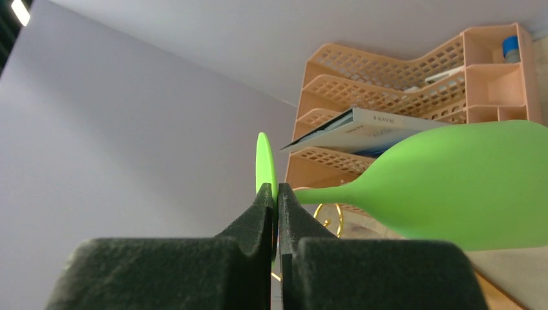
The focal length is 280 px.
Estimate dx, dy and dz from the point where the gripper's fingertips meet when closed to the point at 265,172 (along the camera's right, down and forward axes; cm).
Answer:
(-0.6, -0.8, 0.1)

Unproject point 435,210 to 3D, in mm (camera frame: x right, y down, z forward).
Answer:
(81, 26, 144)

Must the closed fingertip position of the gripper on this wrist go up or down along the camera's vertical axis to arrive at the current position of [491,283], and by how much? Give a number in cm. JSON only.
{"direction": "down", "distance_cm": 17.4}

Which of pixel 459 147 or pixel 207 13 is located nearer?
pixel 459 147

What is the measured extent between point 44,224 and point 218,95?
0.552m

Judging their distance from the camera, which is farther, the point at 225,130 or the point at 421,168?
the point at 225,130

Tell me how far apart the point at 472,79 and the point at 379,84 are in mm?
216

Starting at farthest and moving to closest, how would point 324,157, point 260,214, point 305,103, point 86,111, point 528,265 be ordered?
point 86,111, point 305,103, point 324,157, point 528,265, point 260,214

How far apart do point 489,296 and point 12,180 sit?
970 mm

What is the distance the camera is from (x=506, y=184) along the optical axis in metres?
0.140

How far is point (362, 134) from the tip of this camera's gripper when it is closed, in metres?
0.312

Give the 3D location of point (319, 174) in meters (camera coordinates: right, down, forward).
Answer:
(0.087, 0.031, 0.605)

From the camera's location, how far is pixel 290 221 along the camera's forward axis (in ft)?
0.299

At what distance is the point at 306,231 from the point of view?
0.083 metres

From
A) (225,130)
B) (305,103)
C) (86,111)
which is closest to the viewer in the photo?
(305,103)

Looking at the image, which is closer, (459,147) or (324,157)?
(459,147)

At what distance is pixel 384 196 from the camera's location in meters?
0.151

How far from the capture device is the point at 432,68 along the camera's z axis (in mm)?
604

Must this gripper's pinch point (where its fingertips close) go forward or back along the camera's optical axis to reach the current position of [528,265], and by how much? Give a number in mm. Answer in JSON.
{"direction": "forward", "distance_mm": 251}

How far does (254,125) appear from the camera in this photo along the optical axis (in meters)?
0.914

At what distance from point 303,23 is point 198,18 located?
250mm

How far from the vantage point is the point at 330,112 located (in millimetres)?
554

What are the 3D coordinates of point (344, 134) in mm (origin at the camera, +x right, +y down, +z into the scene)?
(100, -39, 430)

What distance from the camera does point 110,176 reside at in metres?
0.724

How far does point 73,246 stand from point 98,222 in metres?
0.071

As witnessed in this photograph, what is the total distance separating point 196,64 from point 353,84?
0.508 metres

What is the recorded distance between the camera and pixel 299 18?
58.1cm
